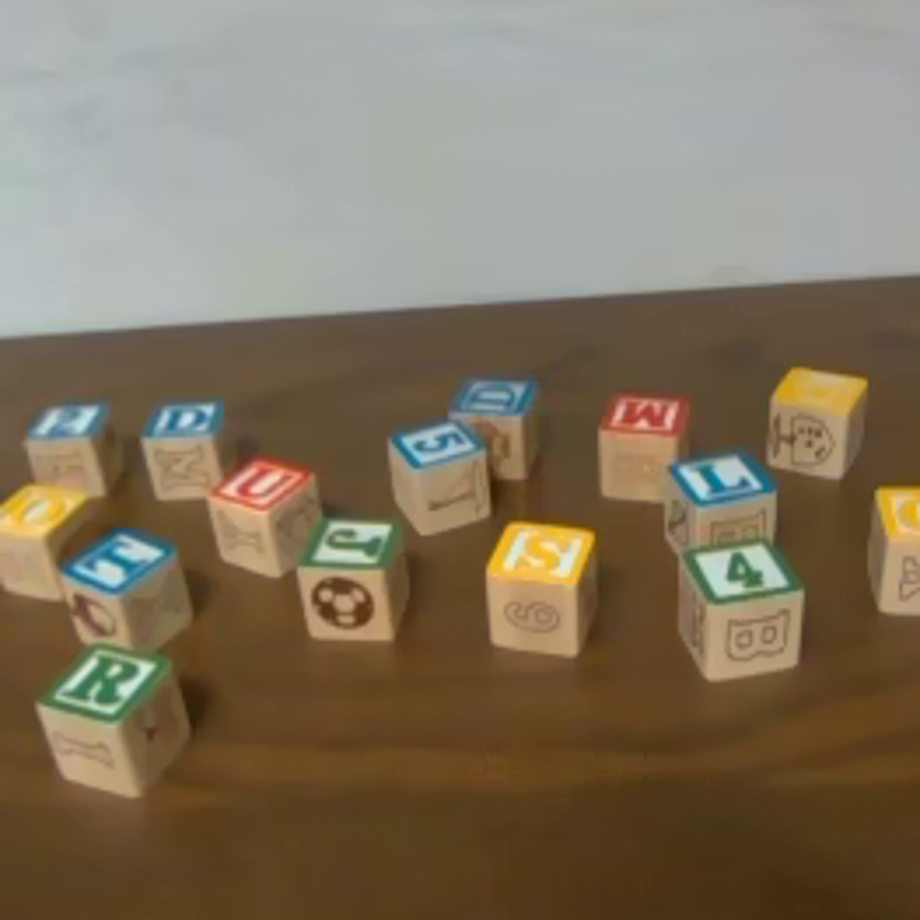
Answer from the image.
If the camera were centred on the cube at [543, 554] and should pan to centre the block at [110, 711], which pan direction would be an error, right or left?
Right

If you pan a magnifier downward starting at the photo's top edge, which of the block at [110, 711] or the cube at [543, 554] does it pass over first?
The cube

If something were placed exactly halfway between the cube at [543, 554] and the block at [110, 711], would it appear to the left of the cube at [543, 554]?
Yes

Which side of the photo, top or bottom, should a crop start from so that the cube at [543, 554] disappears before the block at [110, 711]?
Top

